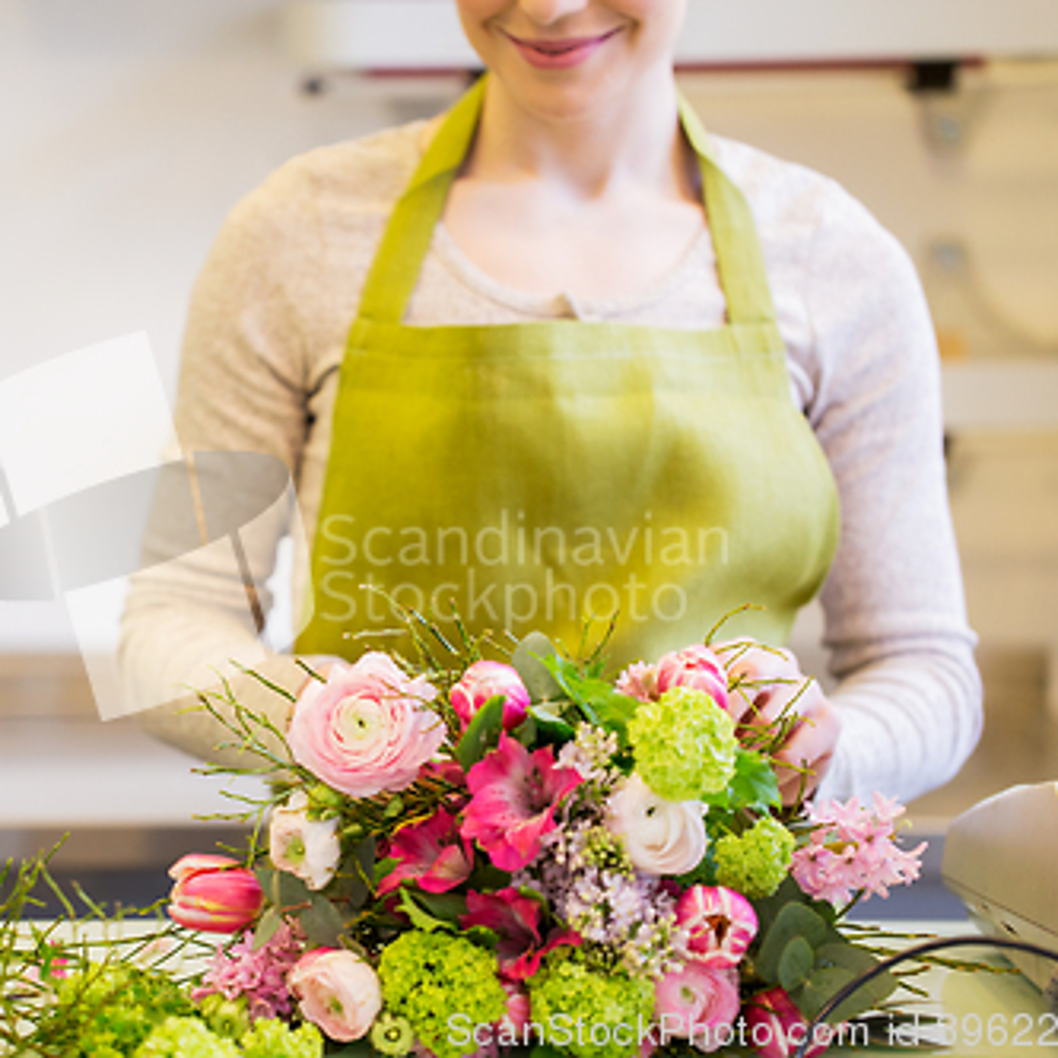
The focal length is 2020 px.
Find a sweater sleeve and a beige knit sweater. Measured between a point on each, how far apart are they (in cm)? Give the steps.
Sweater sleeve: at (884, 516), depth ≈ 121.6 cm
Beige knit sweater: at (827, 366), depth ≈ 122.2 cm
Gap in the image plane ≈ 9.6 cm
Depth gap = 122.2 - 121.6 = 0.6 cm
Total distance = √(gap in the image plane² + depth gap²) = √(9.6² + 0.6²) = 9.6 cm
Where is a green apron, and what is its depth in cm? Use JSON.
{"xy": [570, 459], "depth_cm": 118.6}
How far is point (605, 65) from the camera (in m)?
1.149
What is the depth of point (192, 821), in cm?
166.5
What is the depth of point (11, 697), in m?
1.693
